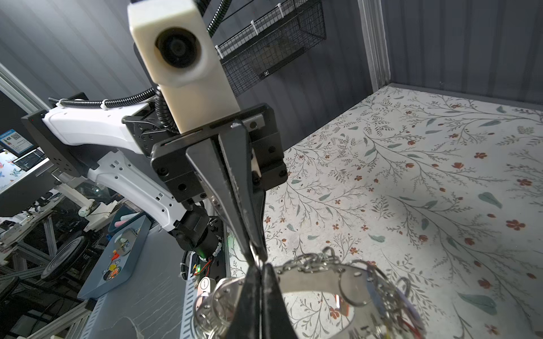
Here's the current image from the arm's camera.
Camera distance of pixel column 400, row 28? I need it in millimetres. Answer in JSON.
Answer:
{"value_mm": 588}
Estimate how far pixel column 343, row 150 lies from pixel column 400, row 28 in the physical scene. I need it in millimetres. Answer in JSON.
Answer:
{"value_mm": 404}
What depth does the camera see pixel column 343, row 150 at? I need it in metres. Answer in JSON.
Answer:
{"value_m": 0.559}
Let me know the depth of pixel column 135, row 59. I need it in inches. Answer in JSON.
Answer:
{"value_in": 22.0}
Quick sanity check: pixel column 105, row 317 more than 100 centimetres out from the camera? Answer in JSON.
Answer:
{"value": false}
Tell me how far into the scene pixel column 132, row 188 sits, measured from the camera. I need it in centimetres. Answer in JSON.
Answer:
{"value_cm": 39.7}
